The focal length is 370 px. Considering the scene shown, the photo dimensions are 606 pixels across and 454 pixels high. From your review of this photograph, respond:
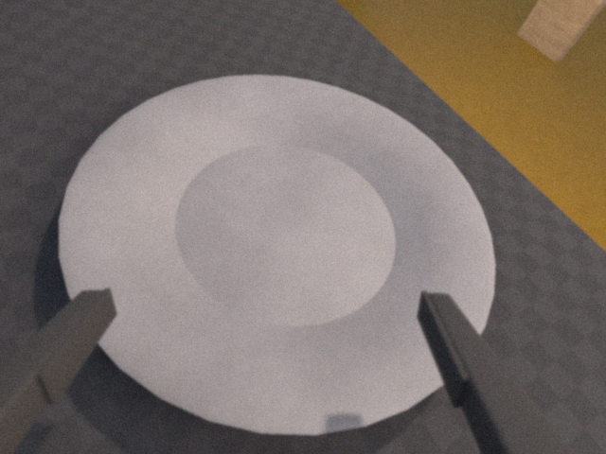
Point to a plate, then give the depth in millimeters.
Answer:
(274,252), 168 millimeters

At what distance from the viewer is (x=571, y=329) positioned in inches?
6.94

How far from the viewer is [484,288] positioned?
15.7cm

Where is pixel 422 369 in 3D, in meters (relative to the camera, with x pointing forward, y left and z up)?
(0.134, -0.043, -0.051)

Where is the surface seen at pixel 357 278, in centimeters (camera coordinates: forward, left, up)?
(16.8, -2.4, -2.3)

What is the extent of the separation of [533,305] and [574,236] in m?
0.063

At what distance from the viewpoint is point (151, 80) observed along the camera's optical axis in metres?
0.229

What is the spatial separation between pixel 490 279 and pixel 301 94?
141 millimetres

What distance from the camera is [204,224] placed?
17.1 cm

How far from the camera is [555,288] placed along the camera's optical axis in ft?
0.619

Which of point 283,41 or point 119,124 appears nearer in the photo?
point 119,124

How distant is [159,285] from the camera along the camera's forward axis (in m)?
0.144

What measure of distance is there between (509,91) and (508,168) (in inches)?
68.78

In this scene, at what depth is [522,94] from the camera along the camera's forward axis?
1.686m

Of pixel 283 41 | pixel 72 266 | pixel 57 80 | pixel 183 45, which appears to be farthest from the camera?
pixel 283 41

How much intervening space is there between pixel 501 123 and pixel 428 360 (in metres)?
1.648

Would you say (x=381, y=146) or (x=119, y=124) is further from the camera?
(x=381, y=146)

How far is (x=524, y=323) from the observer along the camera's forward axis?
6.84 inches
